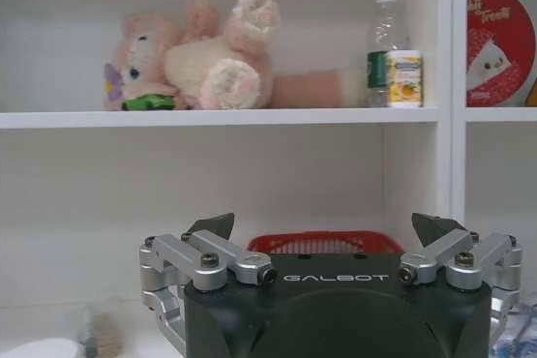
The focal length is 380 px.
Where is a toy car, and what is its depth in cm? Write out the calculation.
Location: (149, 103)
Endpoints: (124, 102), (174, 102)
Size in pixels = 174 - 124 = 50 px
True size ~ 7.3 cm
Distance = focal length * true size / size in pixels = 380 * 7.3 / 50 = 55.5 cm
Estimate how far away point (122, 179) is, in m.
0.683
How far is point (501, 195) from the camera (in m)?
0.756
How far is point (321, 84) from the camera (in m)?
0.647
